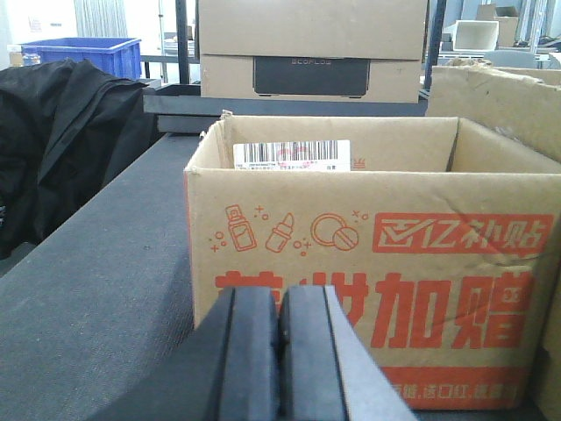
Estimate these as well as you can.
> Could you check which is nearer to the camera, pixel x=285, y=146 or pixel x=521, y=355?
Pixel x=521, y=355, I think.
> So which is further, pixel x=277, y=186 or pixel x=138, y=252?
Pixel x=138, y=252 sits farther back.
> Say whether pixel x=397, y=110 is located less than 26 inches from the camera that shot this. Write 1 for yes and 0 for no.
0
